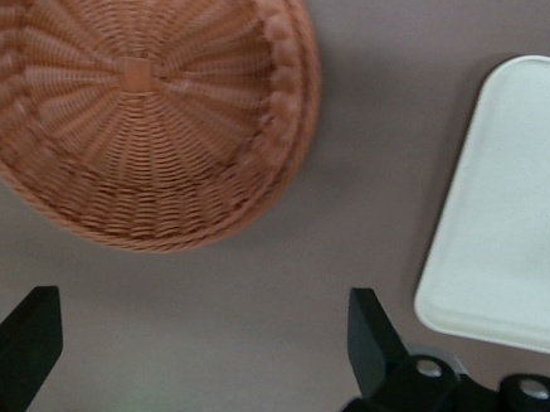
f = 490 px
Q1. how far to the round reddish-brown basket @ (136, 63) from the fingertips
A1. Around 281 mm.

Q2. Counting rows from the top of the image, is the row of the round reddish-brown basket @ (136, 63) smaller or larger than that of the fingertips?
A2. Smaller.

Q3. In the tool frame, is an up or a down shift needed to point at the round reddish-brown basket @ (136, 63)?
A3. Up.

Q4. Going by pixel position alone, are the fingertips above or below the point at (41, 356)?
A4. Above.

